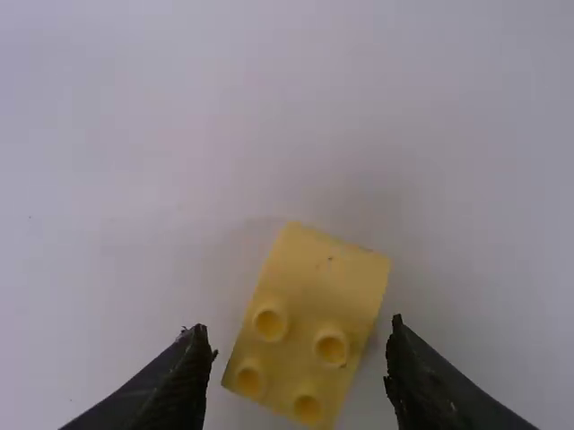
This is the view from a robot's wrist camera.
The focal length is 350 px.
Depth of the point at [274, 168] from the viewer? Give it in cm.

11.1 centimetres

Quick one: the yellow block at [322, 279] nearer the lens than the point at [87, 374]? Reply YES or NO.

YES

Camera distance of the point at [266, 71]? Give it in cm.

11.0 centimetres

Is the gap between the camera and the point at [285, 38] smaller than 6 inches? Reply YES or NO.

YES

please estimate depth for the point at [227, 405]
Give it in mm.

117 millimetres

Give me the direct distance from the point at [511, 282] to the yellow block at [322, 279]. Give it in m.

0.057 metres

